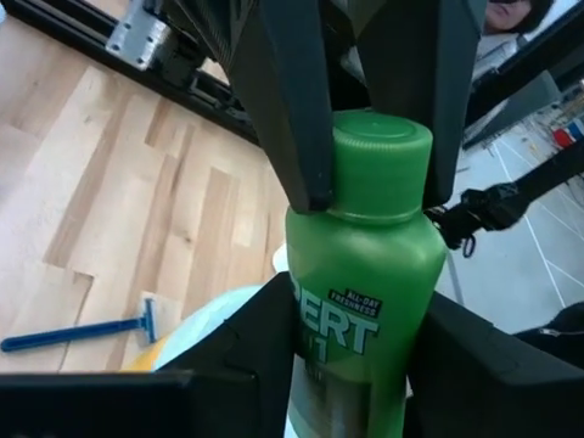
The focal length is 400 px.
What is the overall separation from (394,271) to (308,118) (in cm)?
3.1

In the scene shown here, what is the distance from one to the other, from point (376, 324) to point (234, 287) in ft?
1.286

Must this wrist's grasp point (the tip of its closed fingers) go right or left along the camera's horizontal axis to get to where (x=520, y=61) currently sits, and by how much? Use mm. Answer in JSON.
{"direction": "right", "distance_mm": 280}

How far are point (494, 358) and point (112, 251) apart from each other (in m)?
0.390

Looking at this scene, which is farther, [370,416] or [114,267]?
[114,267]

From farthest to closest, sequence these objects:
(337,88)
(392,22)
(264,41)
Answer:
(337,88) → (392,22) → (264,41)

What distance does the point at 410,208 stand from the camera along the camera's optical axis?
2.85 inches

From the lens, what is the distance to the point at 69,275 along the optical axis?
1.171ft

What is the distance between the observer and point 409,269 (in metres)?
0.071

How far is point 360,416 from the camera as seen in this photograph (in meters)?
0.088

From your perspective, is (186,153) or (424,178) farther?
(186,153)

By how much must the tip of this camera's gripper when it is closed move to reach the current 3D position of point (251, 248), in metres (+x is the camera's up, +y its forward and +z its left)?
(-0.017, 0.391, 0.066)

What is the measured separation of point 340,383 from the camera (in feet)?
0.281

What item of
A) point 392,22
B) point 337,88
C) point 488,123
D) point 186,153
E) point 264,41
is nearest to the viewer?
point 264,41

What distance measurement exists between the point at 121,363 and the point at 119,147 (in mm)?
239

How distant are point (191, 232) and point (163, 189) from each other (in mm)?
61

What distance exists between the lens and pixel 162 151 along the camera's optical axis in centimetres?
49.2

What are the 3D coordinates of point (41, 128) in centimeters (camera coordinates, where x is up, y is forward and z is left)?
(9.3, 41.2, 25.5)

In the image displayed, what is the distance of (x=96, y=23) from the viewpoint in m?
0.515

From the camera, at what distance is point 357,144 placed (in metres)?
0.068

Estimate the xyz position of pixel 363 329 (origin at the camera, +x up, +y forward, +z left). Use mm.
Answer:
(-22, 77, -14)

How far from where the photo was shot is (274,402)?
0.073 metres

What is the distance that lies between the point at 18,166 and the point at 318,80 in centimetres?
40.6

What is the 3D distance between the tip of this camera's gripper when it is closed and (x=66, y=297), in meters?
0.321

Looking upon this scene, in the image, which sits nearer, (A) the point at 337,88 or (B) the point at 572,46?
(B) the point at 572,46

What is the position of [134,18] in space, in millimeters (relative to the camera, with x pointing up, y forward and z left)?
(253, 507, 199)

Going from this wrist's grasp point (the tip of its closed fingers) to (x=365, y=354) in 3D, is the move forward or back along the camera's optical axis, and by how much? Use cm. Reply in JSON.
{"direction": "back", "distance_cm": 2.9}
